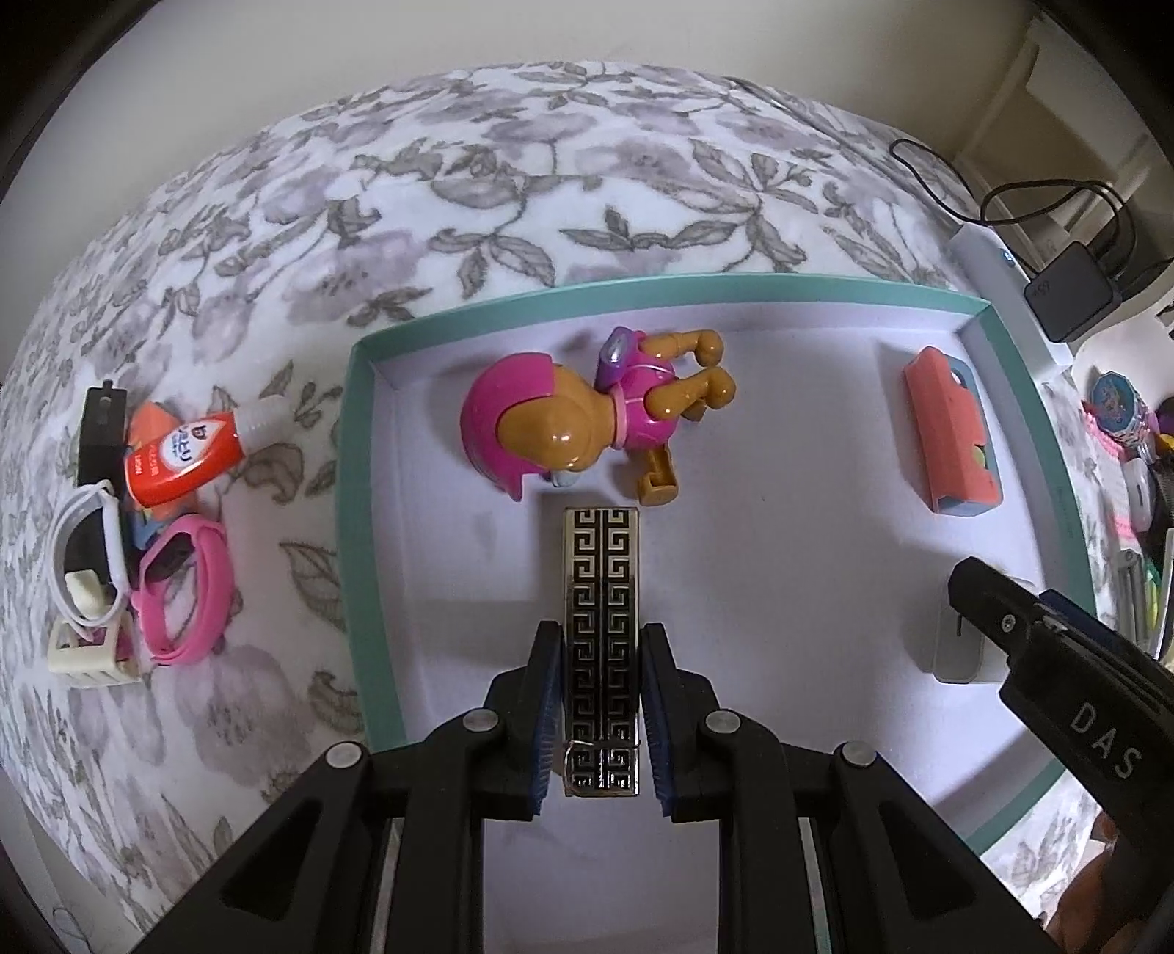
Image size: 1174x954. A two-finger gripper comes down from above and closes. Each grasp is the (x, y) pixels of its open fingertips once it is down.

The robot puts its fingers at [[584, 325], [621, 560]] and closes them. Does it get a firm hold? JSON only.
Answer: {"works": false, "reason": "blocked"}

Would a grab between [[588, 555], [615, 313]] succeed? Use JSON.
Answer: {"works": false, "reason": "blocked"}

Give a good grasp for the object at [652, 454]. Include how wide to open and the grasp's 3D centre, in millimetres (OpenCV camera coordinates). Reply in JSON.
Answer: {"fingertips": [[456, 454], [736, 414]], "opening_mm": 90, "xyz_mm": [2, -26, 136]}

